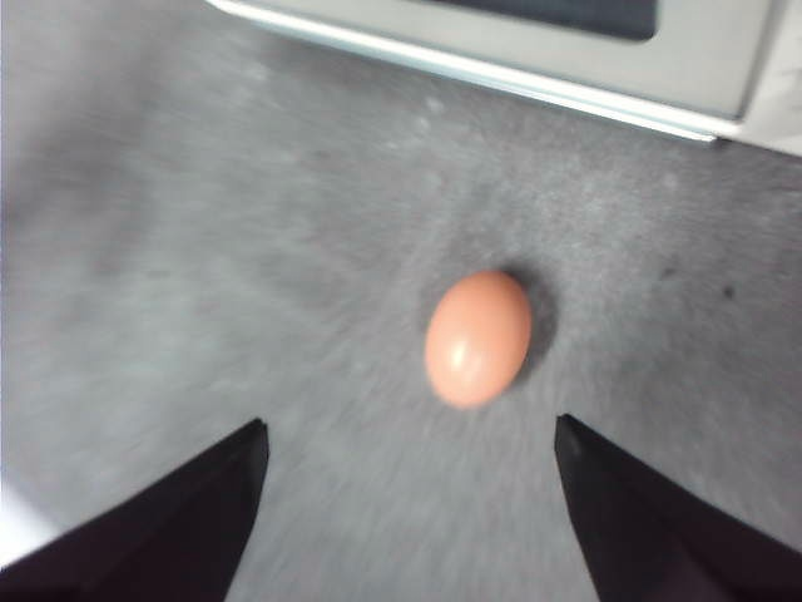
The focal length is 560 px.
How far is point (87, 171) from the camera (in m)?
0.385
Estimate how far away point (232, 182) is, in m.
0.340
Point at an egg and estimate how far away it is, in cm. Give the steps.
Location: (476, 340)
Edge pixels: (446, 402), (509, 275)
Apparent size = sqrt((509 - 446)^2 + (402 - 275)^2) = 142 px
True size: about 6.1 cm
Distance = focal length * true size / apparent size = 560 * 6.1 / 142 = 24.1 cm
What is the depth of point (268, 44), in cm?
35.7
